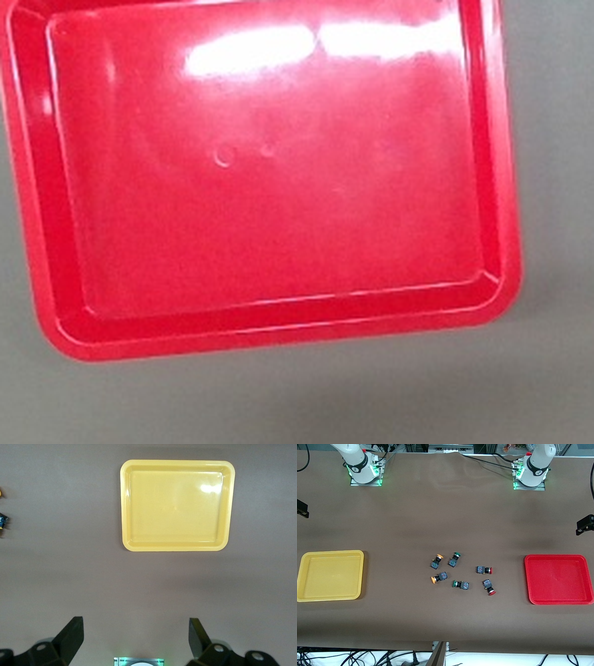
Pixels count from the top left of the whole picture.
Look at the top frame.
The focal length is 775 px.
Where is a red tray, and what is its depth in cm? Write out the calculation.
Position in the image: (264, 148)
Opposite edges: (12, 169), (508, 122)
Apparent size = sqrt((508 - 12)^2 + (169 - 122)^2) = 498 px
True size: about 33.0 cm
Depth = focal length * true size / apparent size = 775 * 33.0 / 498 = 51.4 cm
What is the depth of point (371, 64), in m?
0.53
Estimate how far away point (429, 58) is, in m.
0.53
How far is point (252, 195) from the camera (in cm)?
54.1
